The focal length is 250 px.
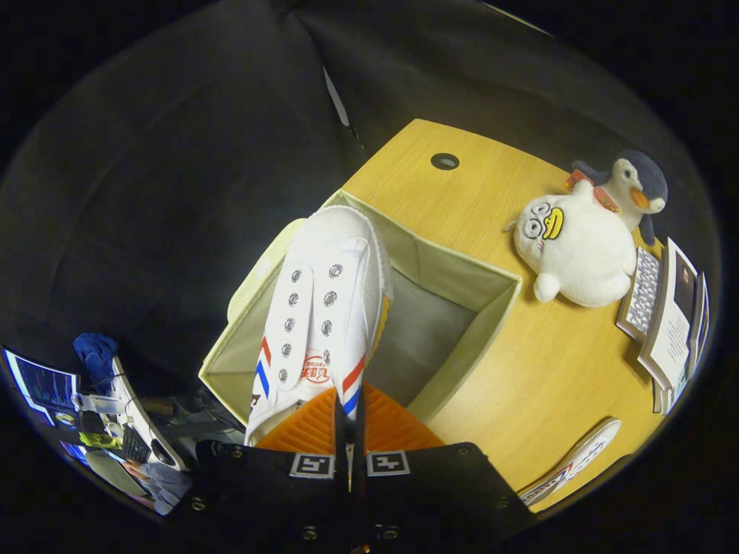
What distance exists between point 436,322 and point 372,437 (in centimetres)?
24.9

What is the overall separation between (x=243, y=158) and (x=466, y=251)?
58.9cm

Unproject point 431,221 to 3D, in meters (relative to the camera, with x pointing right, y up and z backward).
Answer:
(0.097, 0.099, -0.375)

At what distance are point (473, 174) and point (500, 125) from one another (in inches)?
8.08

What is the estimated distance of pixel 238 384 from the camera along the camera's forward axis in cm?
20.8

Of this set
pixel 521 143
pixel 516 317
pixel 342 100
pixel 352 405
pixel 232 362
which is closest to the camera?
pixel 352 405

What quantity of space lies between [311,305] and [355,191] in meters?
0.361

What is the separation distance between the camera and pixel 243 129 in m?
0.484

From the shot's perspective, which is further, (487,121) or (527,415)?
(487,121)

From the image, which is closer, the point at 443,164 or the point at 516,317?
the point at 516,317

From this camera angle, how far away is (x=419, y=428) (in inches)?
3.42

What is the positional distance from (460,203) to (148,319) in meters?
0.823

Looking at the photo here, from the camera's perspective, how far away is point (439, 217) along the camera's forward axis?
374 mm

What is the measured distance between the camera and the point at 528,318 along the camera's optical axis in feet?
0.934

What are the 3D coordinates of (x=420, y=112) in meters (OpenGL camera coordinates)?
(0.144, 0.491, -0.515)

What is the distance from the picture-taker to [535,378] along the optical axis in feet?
0.825

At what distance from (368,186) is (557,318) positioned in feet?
1.299

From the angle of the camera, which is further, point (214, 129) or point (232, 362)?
point (214, 129)

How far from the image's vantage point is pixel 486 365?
0.279 m

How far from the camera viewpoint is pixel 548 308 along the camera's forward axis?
0.919ft

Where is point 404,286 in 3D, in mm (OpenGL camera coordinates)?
(48, -15, -345)

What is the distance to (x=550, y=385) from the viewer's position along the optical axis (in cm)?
24.0

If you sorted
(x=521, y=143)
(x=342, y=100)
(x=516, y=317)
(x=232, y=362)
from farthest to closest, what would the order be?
(x=342, y=100)
(x=521, y=143)
(x=516, y=317)
(x=232, y=362)
